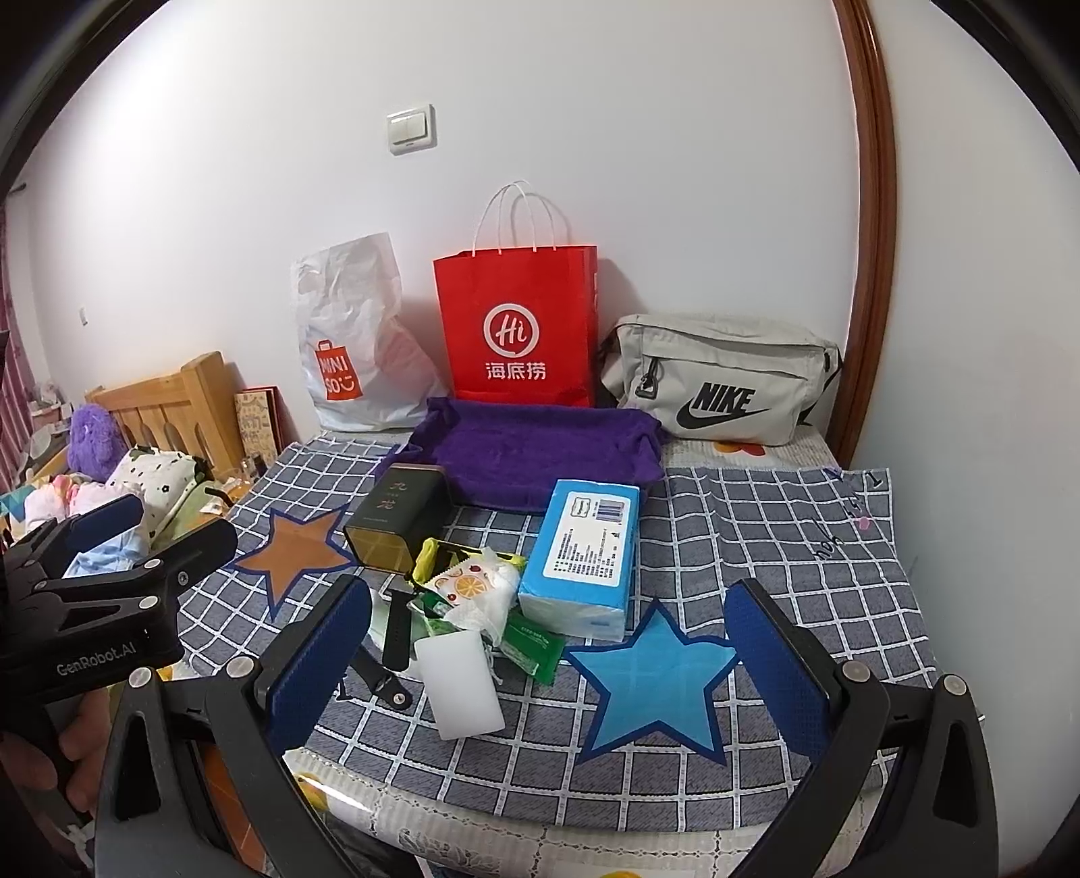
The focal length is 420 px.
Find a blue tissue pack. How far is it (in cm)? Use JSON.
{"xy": [575, 580], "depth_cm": 33.3}
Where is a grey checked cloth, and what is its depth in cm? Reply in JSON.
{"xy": [811, 535], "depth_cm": 42.2}
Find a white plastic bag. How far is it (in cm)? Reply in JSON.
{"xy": [369, 376], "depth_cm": 58.4}
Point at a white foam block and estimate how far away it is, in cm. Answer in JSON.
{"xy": [459, 687], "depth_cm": 26.5}
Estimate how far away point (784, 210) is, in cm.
51.7
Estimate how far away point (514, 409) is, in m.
0.650
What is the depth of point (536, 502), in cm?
47.3
